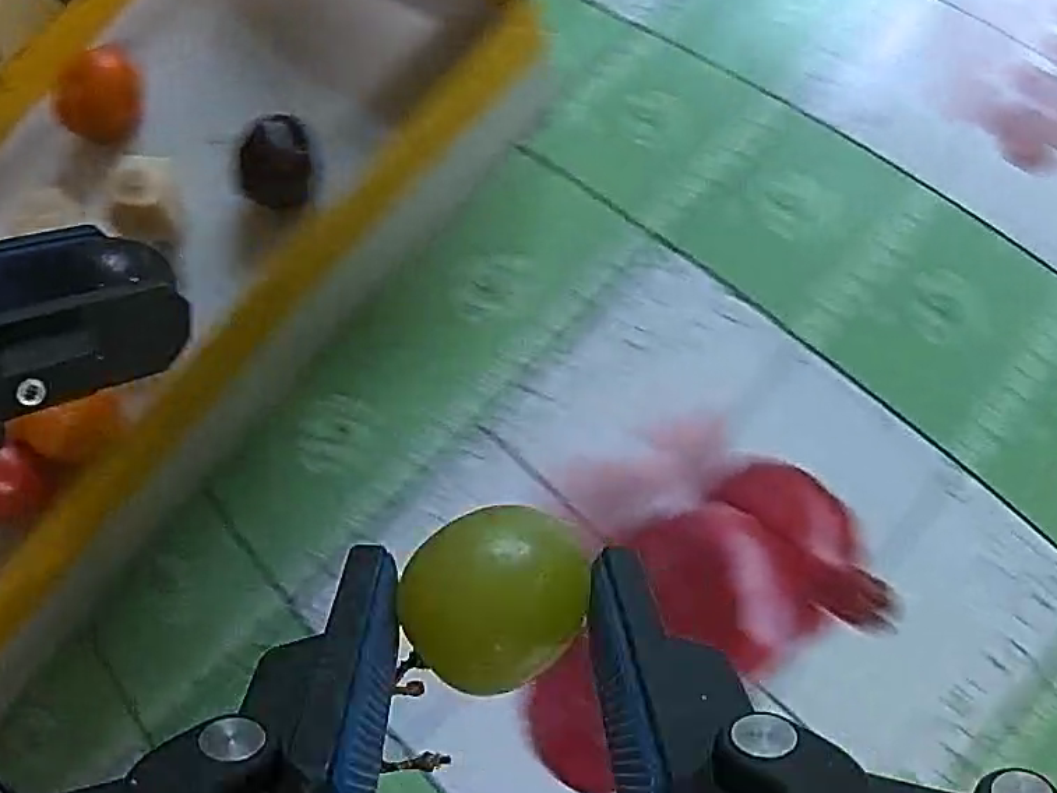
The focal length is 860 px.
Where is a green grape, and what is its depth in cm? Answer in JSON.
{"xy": [494, 595], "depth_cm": 11.2}
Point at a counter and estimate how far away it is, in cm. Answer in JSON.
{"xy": [959, 232], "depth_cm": 19.8}
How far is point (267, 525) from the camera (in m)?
0.226
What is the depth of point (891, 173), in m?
0.211
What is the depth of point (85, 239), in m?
0.166
